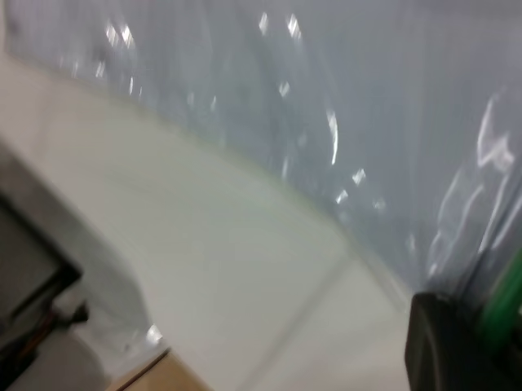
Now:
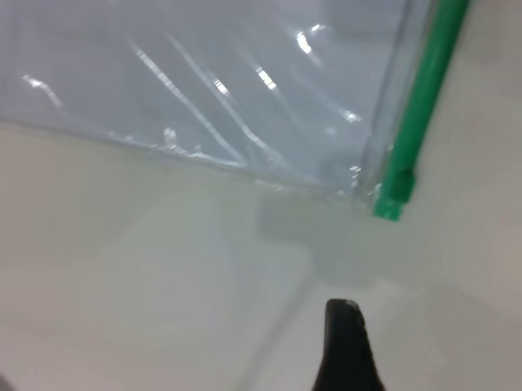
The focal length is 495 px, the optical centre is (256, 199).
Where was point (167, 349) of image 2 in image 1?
[273, 235]
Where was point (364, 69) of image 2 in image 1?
out of view
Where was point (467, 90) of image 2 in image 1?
out of view
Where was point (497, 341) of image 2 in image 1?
out of view
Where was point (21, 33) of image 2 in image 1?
out of view
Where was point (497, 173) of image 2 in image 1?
out of view
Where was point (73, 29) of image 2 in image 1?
out of view
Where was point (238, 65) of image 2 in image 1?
out of view
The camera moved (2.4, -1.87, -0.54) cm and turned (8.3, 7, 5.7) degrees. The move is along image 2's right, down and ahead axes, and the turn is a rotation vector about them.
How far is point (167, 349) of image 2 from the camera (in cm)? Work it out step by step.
Match in image 1: (273, 235)
Lens distortion: small
Corrected for the turn = (273, 235) rotated by (-8.3, -7, -5.7) degrees = (219, 310)
Disparity in x = 219 - 167 = 52 px
Pixels from centre = 219 - 256 = -37 px
Depth = (focal length × move right - pixels from centre × move ahead) / disparity = (495 × 2.4 - (-37) × (-0.54)) / 52 = (1188 - 19.98) / 52 = 1168.02 / 52 = 22.5 cm
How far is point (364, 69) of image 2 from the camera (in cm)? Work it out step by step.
Match in image 1: out of view, so can't triangulate
Depth ≈ 17.9 cm
